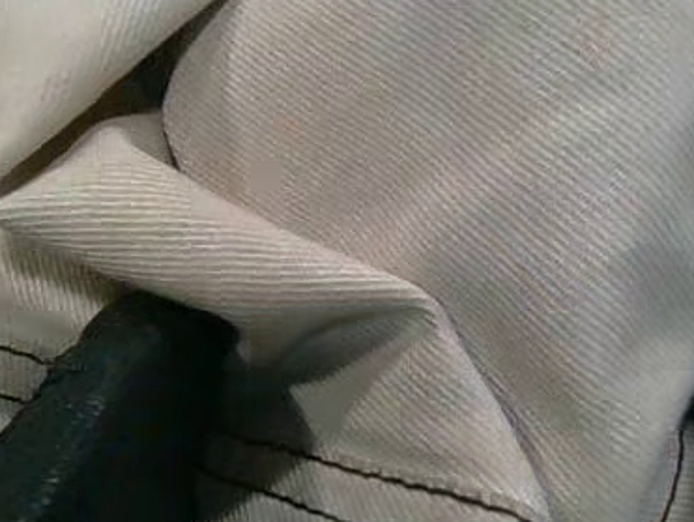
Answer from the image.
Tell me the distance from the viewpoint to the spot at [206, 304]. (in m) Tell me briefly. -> The estimated depth of the spot at [206, 304] from the camera is 0.082 m.
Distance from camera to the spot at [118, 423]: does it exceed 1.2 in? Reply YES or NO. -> YES
